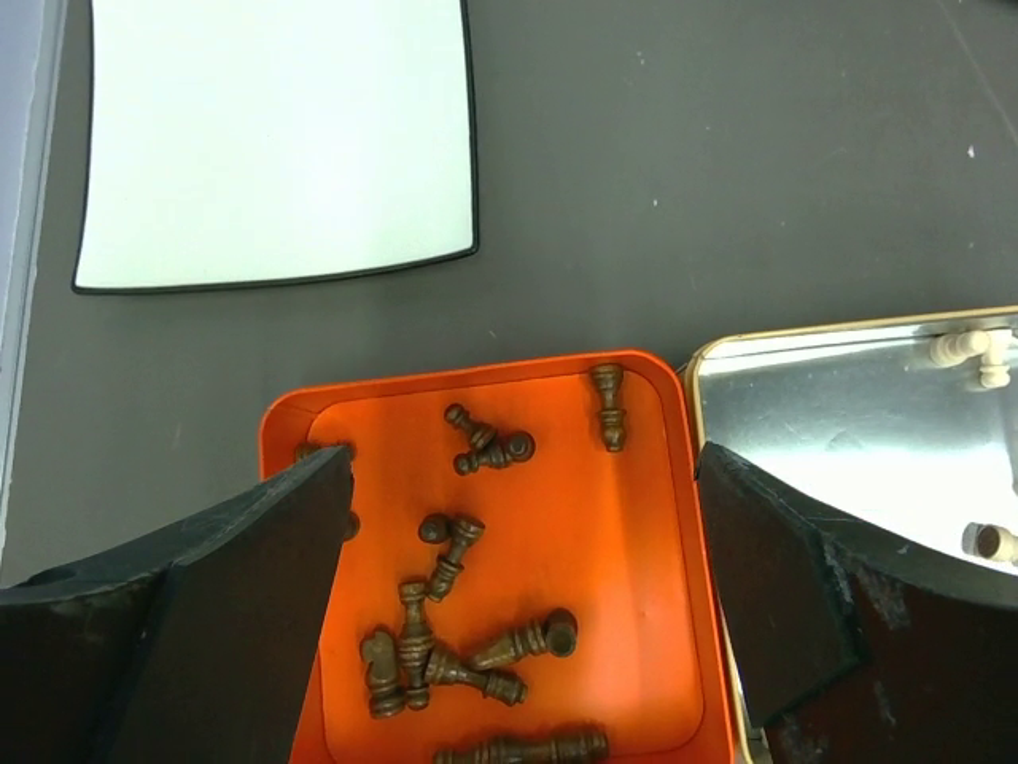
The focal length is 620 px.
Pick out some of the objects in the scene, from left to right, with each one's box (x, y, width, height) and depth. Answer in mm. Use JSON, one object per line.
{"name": "white board", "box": [75, 0, 401, 291], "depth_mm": 339}
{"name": "orange plastic tray", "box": [261, 352, 472, 412], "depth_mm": 306}
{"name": "brown wooden chess piece", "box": [359, 629, 47, 89], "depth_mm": 287}
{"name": "brown wooden chess piece", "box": [398, 579, 36, 131], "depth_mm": 289}
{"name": "brown wooden chess piece", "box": [418, 513, 34, 31], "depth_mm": 289}
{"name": "brown wooden chess piece", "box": [425, 646, 101, 59], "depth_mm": 287}
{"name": "brown wooden chess piece", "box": [428, 514, 57, 88], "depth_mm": 296}
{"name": "brown wooden chess piece", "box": [444, 403, 54, 47], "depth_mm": 303}
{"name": "brown wooden chess piece", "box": [453, 431, 83, 45], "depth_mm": 294}
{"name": "brown wooden chess piece", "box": [466, 610, 111, 60], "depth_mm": 271}
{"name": "brown wooden chess piece", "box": [590, 363, 37, 89], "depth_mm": 302}
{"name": "silver metal tray", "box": [686, 307, 332, 268], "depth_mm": 305}

